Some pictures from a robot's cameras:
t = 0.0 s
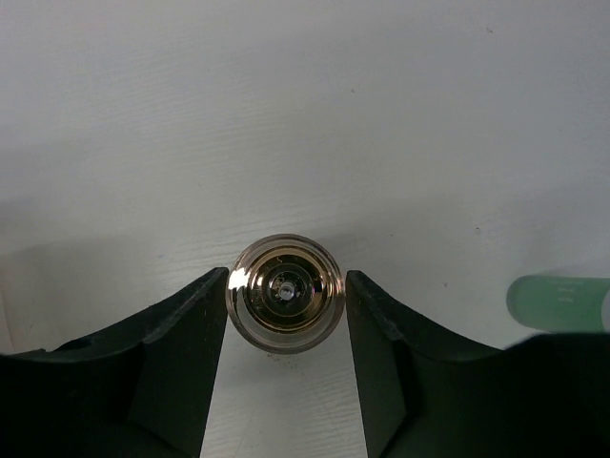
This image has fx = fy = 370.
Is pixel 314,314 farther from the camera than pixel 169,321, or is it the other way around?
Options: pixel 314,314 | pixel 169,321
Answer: pixel 314,314
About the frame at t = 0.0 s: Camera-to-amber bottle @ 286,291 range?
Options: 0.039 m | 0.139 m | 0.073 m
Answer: 0.139 m
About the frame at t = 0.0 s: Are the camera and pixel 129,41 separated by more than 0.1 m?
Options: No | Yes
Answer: Yes
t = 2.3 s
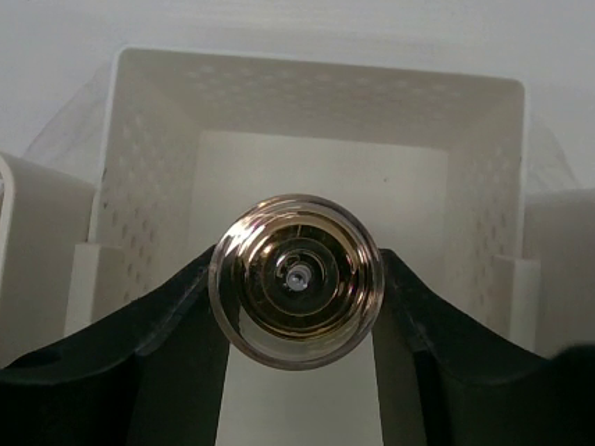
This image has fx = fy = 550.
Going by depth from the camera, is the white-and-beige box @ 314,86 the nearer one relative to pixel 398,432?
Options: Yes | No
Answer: No
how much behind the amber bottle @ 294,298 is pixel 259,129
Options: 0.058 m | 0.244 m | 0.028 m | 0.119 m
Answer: 0.119 m
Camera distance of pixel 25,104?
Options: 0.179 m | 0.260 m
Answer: 0.260 m
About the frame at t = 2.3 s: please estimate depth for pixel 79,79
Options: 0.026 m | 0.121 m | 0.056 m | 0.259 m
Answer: 0.259 m
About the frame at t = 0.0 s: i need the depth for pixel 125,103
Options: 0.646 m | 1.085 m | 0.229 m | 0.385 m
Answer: 0.229 m
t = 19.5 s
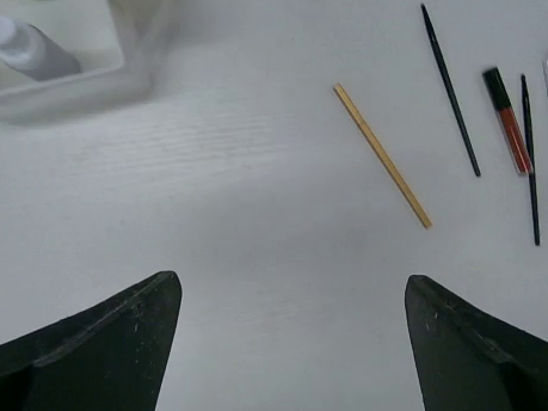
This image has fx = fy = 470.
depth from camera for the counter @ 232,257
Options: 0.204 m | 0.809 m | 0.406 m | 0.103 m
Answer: 0.406 m
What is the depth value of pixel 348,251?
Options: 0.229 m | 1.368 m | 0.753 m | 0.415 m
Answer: 0.415 m
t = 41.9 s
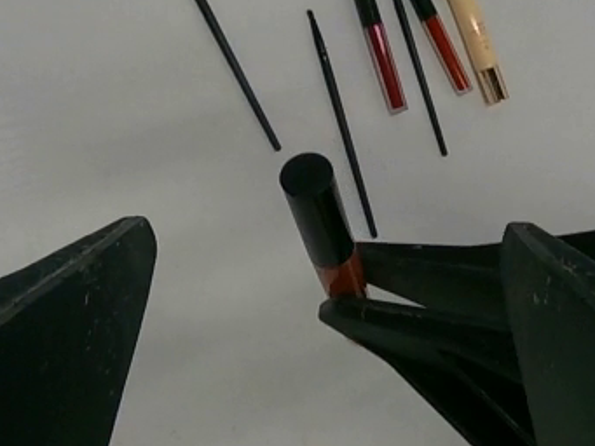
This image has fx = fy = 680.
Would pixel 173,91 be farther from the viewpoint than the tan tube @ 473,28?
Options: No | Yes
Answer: No
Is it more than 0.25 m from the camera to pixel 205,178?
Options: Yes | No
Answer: Yes
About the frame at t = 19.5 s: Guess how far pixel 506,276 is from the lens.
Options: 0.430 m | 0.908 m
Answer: 0.430 m
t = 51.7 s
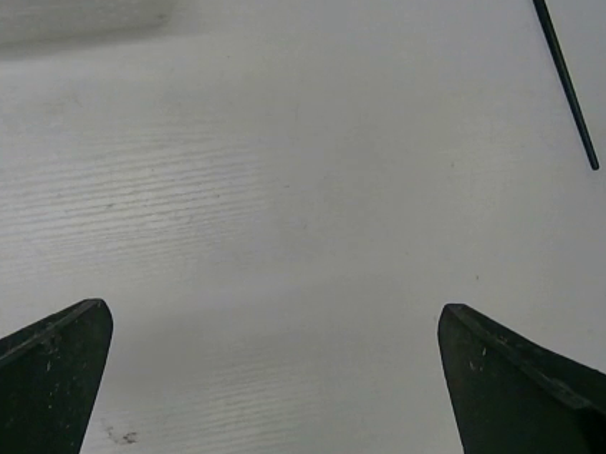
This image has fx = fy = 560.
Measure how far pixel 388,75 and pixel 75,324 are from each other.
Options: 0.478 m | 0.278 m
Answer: 0.278 m
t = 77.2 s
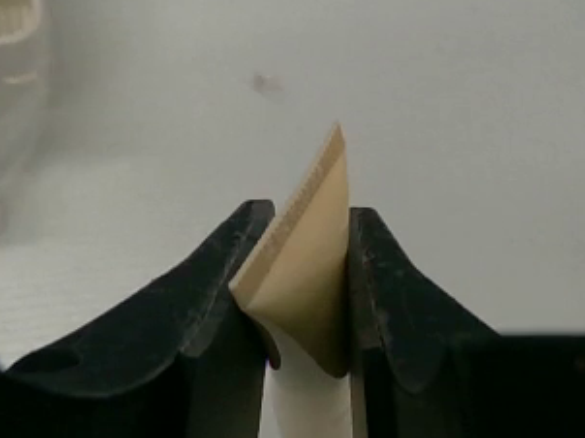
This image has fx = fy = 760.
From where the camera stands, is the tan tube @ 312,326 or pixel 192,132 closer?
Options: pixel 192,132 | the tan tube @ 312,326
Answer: the tan tube @ 312,326
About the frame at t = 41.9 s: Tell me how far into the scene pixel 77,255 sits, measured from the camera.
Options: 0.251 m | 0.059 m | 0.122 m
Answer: 0.122 m
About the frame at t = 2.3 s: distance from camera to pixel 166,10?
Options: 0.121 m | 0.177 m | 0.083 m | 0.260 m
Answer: 0.260 m
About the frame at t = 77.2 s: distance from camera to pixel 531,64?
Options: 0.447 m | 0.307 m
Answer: 0.447 m
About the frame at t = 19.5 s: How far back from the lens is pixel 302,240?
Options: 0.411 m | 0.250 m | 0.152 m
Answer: 0.411 m
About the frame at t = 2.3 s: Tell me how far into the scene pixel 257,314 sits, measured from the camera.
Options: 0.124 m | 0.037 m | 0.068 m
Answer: 0.124 m
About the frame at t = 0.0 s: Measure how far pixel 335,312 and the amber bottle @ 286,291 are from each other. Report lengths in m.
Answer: 0.021 m
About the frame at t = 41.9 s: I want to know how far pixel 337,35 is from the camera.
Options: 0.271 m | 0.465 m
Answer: 0.465 m
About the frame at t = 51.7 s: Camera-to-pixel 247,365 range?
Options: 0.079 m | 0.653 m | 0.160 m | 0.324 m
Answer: 0.324 m
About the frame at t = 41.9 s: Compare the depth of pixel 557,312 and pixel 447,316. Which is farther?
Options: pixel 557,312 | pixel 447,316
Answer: pixel 447,316
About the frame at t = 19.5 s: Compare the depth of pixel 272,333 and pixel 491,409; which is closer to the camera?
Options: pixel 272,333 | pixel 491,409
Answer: pixel 491,409
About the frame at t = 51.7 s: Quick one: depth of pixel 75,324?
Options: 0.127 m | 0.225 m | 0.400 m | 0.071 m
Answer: 0.127 m
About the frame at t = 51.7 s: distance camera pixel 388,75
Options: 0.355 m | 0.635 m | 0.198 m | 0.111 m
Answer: 0.355 m
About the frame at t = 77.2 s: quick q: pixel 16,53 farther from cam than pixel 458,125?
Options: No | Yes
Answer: No
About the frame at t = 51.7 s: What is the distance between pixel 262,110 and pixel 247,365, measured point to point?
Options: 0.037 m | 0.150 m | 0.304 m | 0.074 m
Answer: 0.150 m
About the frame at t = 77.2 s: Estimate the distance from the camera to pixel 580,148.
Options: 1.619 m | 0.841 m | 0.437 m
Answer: 0.437 m
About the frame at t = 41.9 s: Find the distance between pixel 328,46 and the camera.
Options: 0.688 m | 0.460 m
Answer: 0.460 m
